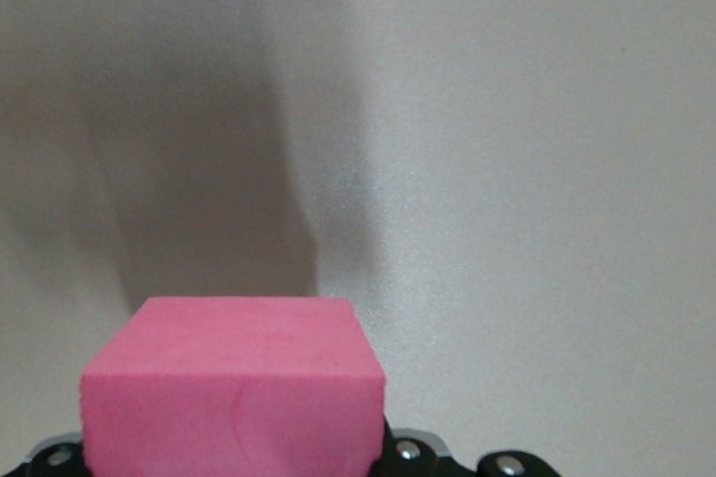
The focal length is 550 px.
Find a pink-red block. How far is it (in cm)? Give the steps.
Location: (233, 407)
Edge pixels: (83, 415), (382, 415)
Size in the image = 382 - 83 = 299 px
True size ≈ 5.9 cm
Depth = focal length * true size / size in the image = 550 * 5.9 / 299 = 10.9 cm
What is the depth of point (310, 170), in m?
0.198
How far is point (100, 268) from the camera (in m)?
0.202
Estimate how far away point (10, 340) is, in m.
0.205
